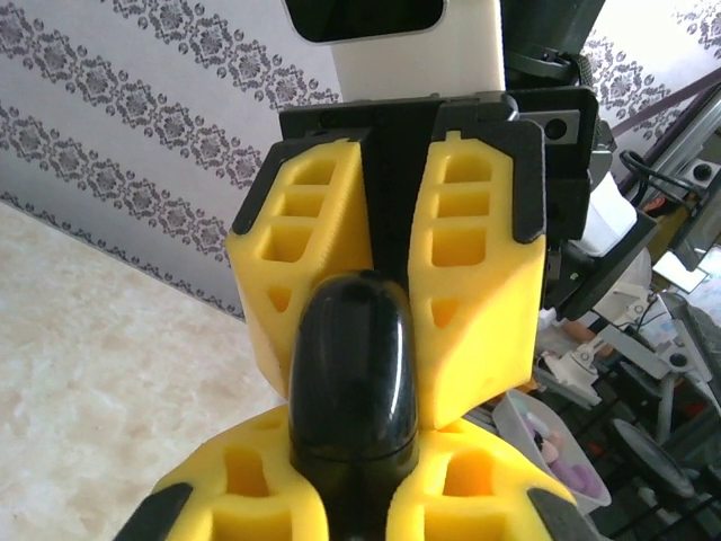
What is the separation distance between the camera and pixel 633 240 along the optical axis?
0.410 metres

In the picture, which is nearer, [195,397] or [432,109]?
[432,109]

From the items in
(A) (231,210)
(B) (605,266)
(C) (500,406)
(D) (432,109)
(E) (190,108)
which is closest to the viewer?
(D) (432,109)

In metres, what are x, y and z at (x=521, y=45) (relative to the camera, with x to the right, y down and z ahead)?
(0.067, -0.091, 0.174)

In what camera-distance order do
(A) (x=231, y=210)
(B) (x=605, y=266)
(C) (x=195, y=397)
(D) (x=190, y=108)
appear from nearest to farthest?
(B) (x=605, y=266)
(C) (x=195, y=397)
(D) (x=190, y=108)
(A) (x=231, y=210)

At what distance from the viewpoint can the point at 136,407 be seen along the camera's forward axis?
482mm

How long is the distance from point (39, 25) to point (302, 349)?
2.501 feet

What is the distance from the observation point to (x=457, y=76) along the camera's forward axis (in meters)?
0.130

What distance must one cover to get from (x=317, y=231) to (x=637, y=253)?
1.396 feet

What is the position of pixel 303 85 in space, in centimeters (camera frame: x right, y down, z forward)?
(-7.2, -27.4, 64.0)

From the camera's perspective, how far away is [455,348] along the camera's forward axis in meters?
0.074

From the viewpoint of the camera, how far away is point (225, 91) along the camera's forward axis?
64.2 cm

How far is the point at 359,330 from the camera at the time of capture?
0.231 feet

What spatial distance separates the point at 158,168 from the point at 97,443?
0.424 metres

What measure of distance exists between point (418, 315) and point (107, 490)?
0.438 metres

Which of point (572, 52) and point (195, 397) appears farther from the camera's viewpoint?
point (195, 397)

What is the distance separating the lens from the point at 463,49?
123 mm

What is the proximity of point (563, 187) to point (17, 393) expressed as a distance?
19.82 inches

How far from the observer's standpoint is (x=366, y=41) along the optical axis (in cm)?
12.6

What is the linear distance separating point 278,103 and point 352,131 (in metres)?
0.574

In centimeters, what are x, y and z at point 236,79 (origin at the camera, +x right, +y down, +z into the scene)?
(-16.9, -28.0, 63.5)

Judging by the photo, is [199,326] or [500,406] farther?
[500,406]

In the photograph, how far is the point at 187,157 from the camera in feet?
2.234
